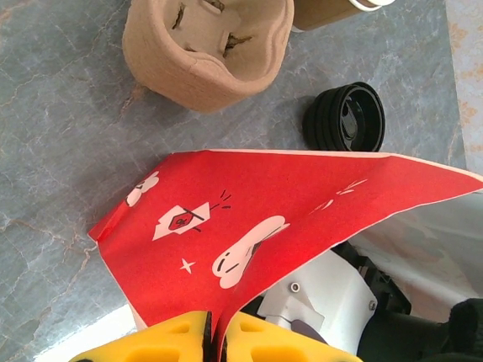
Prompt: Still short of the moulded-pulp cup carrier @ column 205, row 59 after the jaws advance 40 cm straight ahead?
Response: Nope

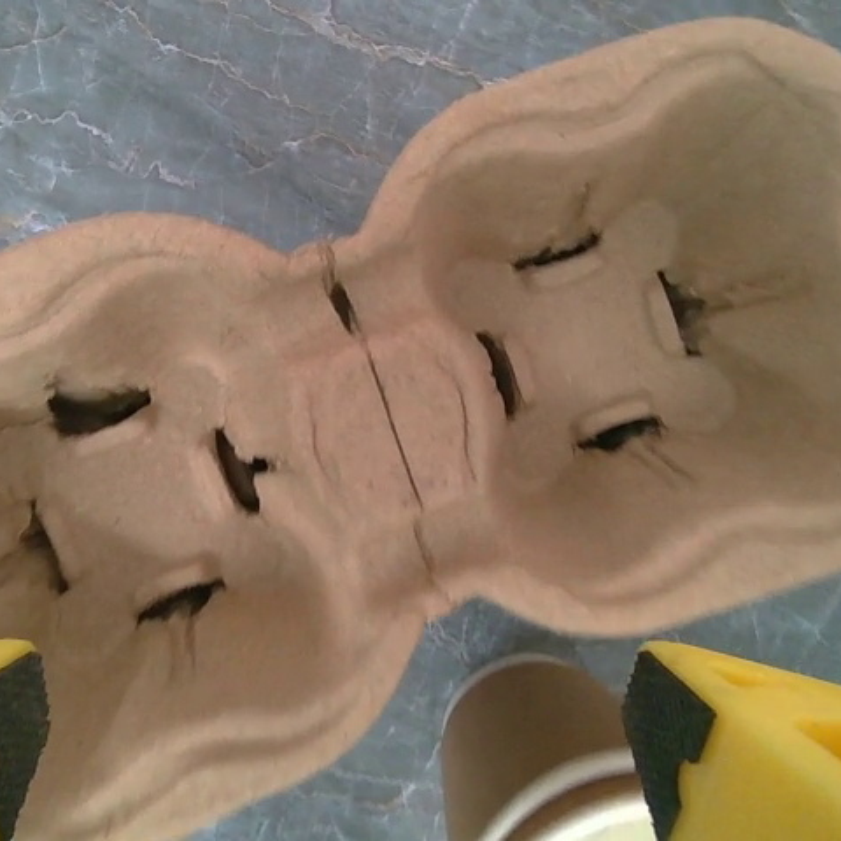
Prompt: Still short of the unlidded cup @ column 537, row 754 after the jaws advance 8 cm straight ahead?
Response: Nope

